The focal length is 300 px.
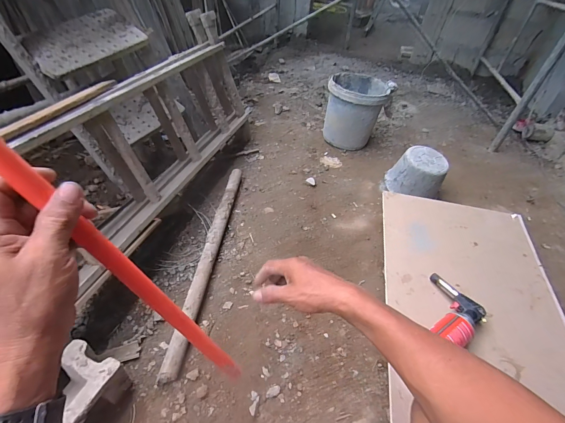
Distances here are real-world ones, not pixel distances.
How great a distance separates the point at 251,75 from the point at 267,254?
1611 mm

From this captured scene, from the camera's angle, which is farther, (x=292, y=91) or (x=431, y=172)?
(x=292, y=91)

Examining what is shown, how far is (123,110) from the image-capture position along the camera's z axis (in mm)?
1194

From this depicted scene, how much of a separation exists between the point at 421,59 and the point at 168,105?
7.414 ft

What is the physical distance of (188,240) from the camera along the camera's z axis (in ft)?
3.674

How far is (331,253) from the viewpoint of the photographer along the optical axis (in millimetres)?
1121

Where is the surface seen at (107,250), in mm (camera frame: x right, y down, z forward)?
(-173, 39, 299)

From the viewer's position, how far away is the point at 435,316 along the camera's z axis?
2.355ft

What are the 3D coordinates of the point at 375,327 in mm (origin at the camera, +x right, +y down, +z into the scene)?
(111, 138, 357)

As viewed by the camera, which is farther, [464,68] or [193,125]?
[464,68]

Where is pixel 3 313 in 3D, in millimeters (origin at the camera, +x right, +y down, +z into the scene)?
(-197, 72, 212)

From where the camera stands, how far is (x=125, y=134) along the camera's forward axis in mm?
1145

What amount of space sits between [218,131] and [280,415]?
1.120 metres

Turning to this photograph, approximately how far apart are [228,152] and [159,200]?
60.3 cm

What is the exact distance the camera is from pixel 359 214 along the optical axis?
127.3 cm

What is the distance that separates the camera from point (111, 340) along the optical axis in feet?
2.857

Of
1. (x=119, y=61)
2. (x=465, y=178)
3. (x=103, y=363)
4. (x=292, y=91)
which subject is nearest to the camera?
(x=103, y=363)

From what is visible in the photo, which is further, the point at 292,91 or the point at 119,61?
the point at 292,91

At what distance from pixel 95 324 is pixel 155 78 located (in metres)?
0.792

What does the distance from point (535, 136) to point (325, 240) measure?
1.593 meters

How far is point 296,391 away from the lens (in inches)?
31.01

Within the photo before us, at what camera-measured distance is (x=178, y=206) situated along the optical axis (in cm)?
123.6

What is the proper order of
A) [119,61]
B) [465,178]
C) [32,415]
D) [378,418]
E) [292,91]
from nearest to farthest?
[32,415] < [378,418] < [119,61] < [465,178] < [292,91]
